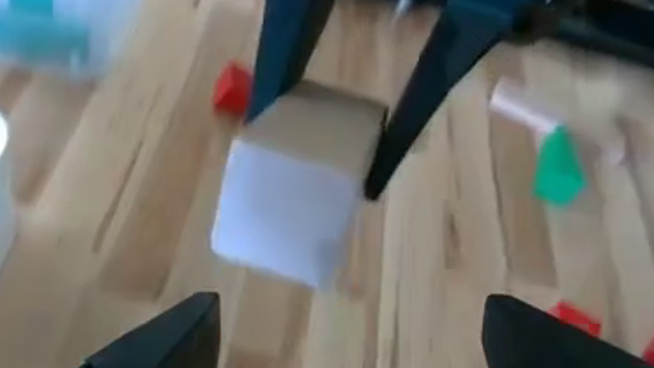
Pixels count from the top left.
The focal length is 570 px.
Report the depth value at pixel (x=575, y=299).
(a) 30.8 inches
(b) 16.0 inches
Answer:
(b) 16.0 inches
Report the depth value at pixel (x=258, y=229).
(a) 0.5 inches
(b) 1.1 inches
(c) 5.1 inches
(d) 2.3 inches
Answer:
(c) 5.1 inches
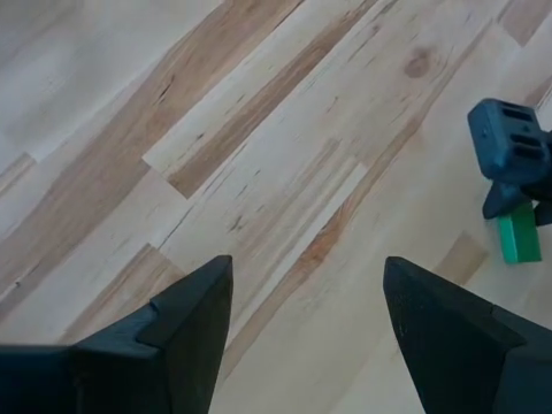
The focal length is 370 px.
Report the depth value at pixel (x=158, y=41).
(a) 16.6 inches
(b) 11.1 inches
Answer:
(b) 11.1 inches
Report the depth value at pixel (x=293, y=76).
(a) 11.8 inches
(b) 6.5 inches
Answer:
(a) 11.8 inches
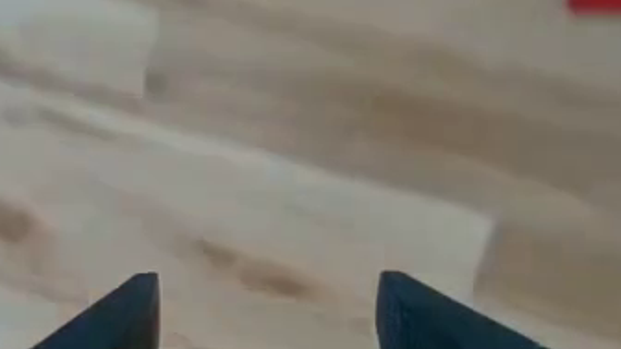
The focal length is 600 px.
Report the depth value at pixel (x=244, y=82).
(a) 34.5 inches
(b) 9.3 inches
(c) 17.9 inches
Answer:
(b) 9.3 inches
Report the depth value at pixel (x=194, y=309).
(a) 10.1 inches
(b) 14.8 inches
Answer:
(a) 10.1 inches
